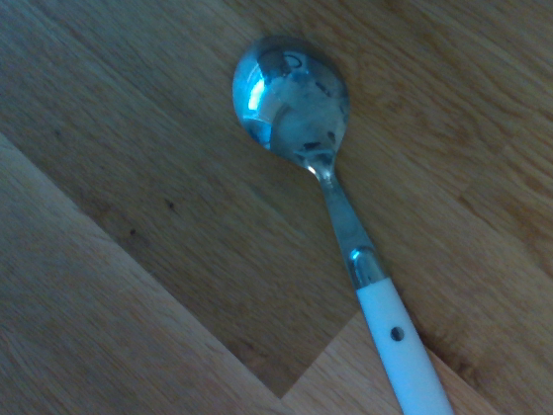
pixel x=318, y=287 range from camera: 0.237 metres
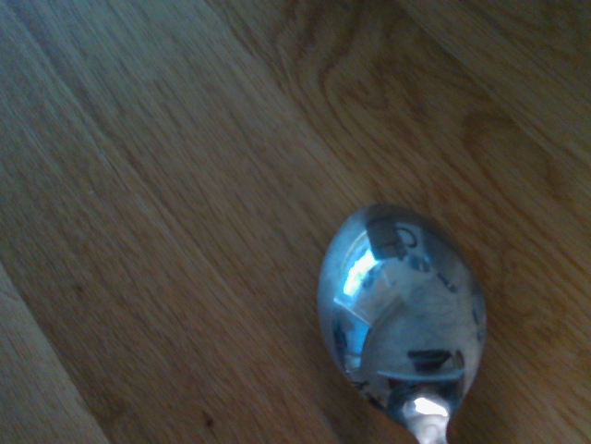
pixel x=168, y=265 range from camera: 0.174 metres
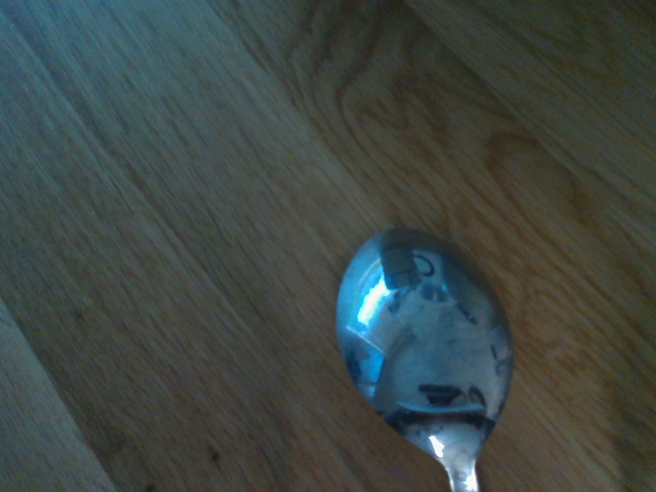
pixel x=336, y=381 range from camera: 0.174 metres
